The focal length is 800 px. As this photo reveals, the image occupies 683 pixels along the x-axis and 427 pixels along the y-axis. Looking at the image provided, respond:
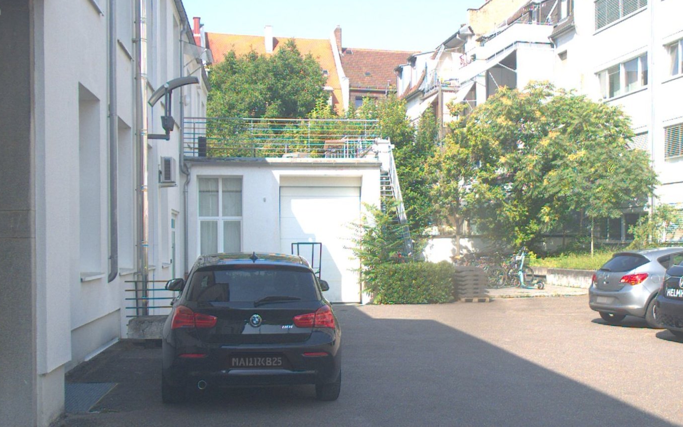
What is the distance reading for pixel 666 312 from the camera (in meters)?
12.9

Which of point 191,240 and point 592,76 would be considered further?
point 592,76

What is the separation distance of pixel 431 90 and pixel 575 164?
77.8 ft

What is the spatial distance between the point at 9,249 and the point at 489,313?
13.6 m

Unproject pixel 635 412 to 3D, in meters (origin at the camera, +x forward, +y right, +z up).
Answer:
(7.30, 2.73, -1.76)

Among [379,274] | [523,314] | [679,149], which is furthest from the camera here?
[679,149]

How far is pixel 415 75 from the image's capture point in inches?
2203

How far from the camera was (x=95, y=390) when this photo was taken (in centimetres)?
864

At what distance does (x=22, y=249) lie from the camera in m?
6.36

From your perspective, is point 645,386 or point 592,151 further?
point 592,151

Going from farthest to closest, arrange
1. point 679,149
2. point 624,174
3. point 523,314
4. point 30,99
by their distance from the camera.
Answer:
point 679,149
point 624,174
point 523,314
point 30,99

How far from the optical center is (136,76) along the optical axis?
1496cm

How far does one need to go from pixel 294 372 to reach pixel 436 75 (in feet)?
148

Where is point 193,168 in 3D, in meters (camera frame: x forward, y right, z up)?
(23.25, -4.23, 1.22)

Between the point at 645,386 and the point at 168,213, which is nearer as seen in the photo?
the point at 645,386

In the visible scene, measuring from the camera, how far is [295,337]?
24.3 ft

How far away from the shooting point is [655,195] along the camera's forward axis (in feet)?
103

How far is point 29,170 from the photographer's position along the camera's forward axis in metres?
6.39

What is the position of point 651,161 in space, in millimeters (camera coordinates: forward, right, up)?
(28894, 11303, 1826)

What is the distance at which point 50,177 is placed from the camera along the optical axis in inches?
261

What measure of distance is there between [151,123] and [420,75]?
1564 inches

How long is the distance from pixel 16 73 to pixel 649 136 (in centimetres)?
2957

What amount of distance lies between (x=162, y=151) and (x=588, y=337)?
10.4 metres
